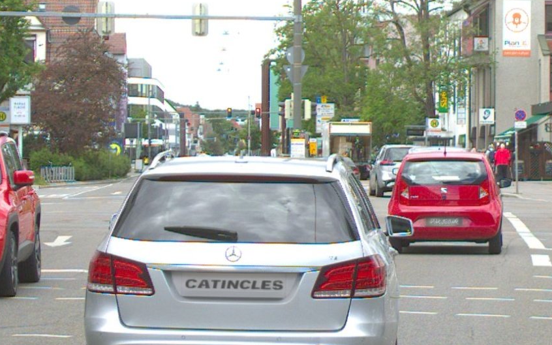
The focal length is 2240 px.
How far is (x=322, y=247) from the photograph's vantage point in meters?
12.0

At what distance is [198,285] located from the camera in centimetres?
1194

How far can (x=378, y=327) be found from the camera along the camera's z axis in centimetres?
1195

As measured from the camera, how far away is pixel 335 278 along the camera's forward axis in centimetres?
1188

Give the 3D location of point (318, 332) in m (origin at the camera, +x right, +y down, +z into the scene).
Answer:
(0.23, 0.84, 11.88)

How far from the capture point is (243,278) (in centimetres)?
1185

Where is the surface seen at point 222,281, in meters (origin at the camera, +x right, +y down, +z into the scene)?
(-0.29, 0.58, 11.92)

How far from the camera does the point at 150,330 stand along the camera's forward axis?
1193 cm

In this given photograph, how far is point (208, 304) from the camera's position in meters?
11.9

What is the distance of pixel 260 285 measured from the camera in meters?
11.9

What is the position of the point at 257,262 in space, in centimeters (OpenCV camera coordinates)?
(-10, 47, 1190)

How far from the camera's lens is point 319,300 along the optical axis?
467 inches
